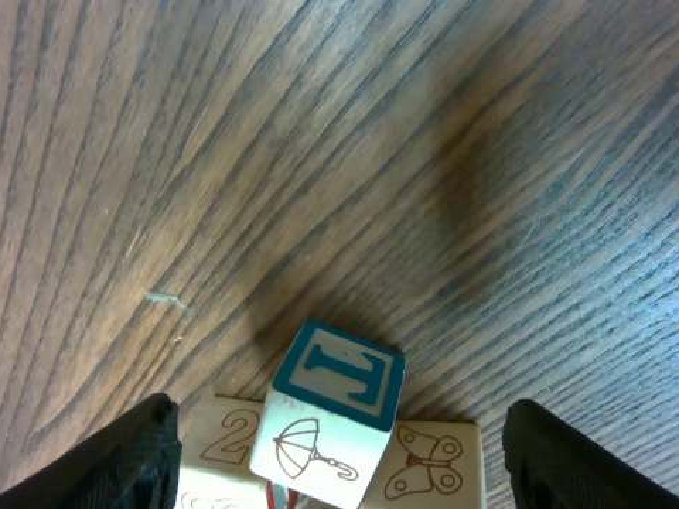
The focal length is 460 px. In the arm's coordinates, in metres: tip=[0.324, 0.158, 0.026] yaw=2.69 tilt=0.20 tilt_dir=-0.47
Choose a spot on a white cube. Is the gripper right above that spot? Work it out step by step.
White cube: pixel (326, 424)
Going straight down, the gripper lands at: (369, 359)
Error right in the image ~ -0.007 m
Error up in the image ~ -0.008 m
Image right, in the arm's axes = (cos(yaw), sin(yaw)) = (cos(2.69), sin(2.69)) = (-0.900, 0.436)
Image up, in the arm's axes = (-sin(yaw), cos(yaw)) = (-0.436, -0.900)
Move = error right * image right + error up * image up = -0.007 * (-0.900, 0.436) + (-0.008) * (-0.436, -0.900) = (0.010, 0.004) m
Goal = tip + move = (0.324, 0.158) + (0.010, 0.004) = (0.334, 0.162) m
Distance to move = sqrt(0.010**2 + 0.004**2) = 0.011 m
Lined up (within 0.02 m)? 0.011 < 0.02, so yes
